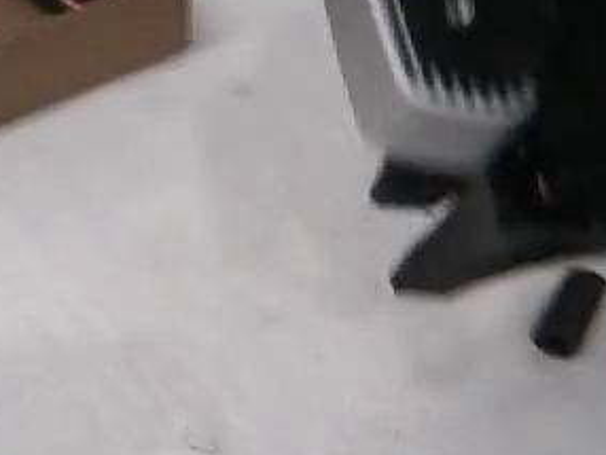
Operator: Please determine whether the surface at (75, 430) is closer to the camera than the surface at (386, 202).
Robot: No
Operator: Say the depth of the surface at (170, 307). Reply in plain English.
Robot: Depth: 422 mm.
Operator: distance from camera to the surface at (448, 415)? Reply in plain English.
Robot: 402 mm, roughly.
Operator: Give the depth of the surface at (287, 130) relative to the camera. Reply in plain English.
Robot: Roughly 477 mm from the viewpoint.
Operator: Does the surface at (348, 261) lie beyond 700 mm of the camera?
Robot: No
Operator: Find the depth of the surface at (348, 168). Reply in plain English.
Robot: Maybe 467 mm.
